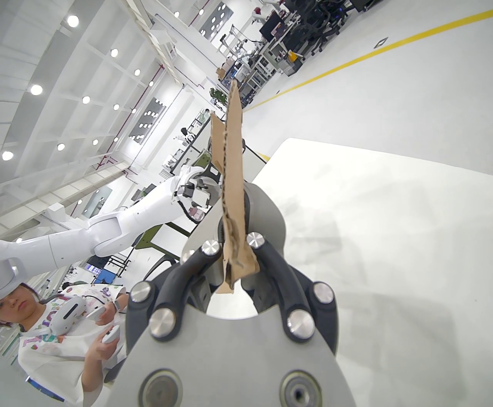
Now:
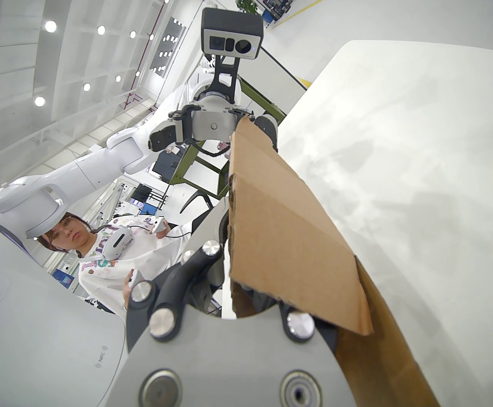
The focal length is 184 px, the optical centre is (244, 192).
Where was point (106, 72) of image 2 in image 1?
[83, 135]
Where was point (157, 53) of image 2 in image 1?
[137, 124]
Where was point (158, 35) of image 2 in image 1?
[140, 110]
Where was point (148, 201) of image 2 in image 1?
[106, 267]
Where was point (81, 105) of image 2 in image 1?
[50, 164]
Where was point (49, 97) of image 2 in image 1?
[19, 153]
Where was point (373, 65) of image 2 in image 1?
[304, 157]
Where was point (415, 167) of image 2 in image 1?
[331, 234]
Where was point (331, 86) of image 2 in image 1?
[278, 169]
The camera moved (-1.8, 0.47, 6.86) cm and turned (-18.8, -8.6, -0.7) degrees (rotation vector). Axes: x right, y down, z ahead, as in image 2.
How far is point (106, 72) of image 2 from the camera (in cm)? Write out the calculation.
In image 1: (83, 135)
Lens distortion: too large to triangulate
Depth ≈ 453.6 cm
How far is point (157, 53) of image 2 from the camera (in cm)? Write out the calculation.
In image 1: (137, 124)
Lens distortion: too large to triangulate
Depth ≈ 523.1 cm
